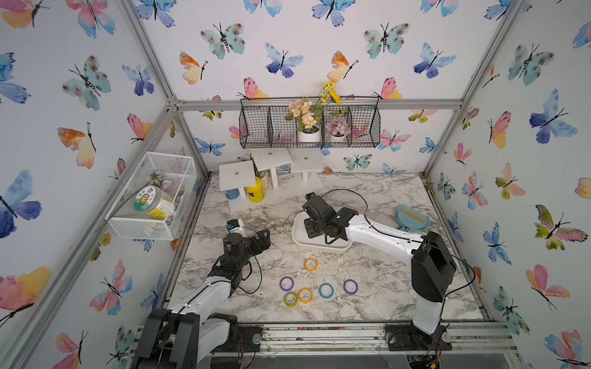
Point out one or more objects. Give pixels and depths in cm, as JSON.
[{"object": "yellow-green tape roll", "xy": [290, 305], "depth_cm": 81.7}, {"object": "blue cup", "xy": [234, 194], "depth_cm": 107.8}, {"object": "round green lid jar", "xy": [149, 198], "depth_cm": 64.3}, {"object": "glass jar behind bottle", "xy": [266, 175], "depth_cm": 111.1}, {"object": "aluminium base rail", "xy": [476, 339], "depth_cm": 75.9}, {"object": "white pot peach flowers", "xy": [308, 117], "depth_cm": 82.8}]
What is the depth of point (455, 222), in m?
1.05
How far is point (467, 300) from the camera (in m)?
0.83
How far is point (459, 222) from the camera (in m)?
1.04
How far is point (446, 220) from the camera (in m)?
1.11
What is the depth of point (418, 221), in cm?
103.3
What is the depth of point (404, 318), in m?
0.80
